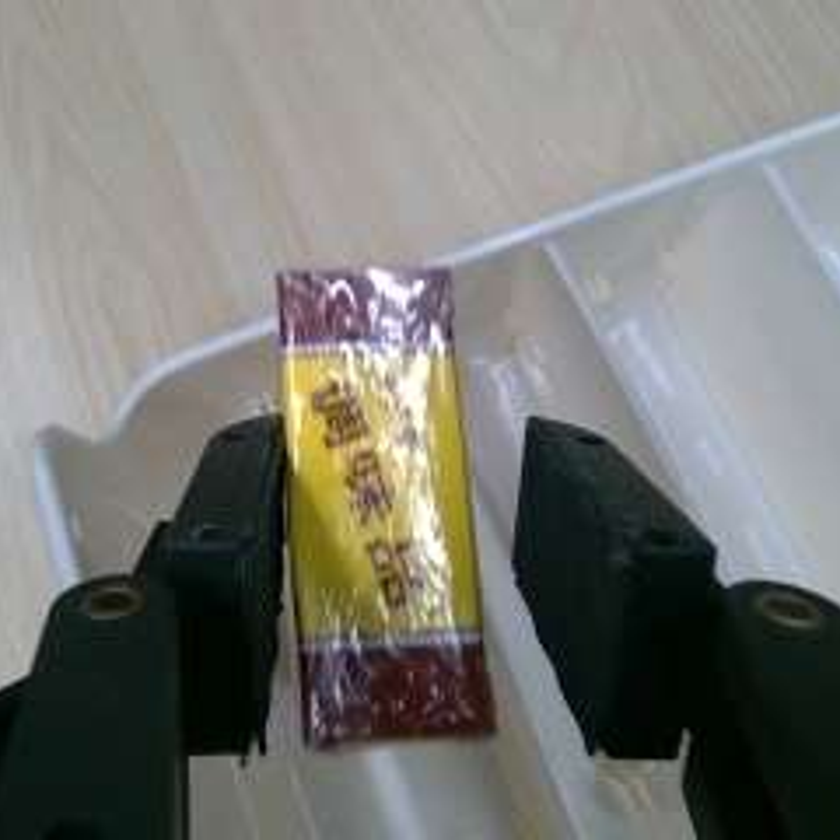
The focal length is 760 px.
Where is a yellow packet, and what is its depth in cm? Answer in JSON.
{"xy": [383, 509], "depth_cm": 9.7}
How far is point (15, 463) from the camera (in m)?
0.224
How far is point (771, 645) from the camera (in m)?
0.062
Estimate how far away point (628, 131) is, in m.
0.248
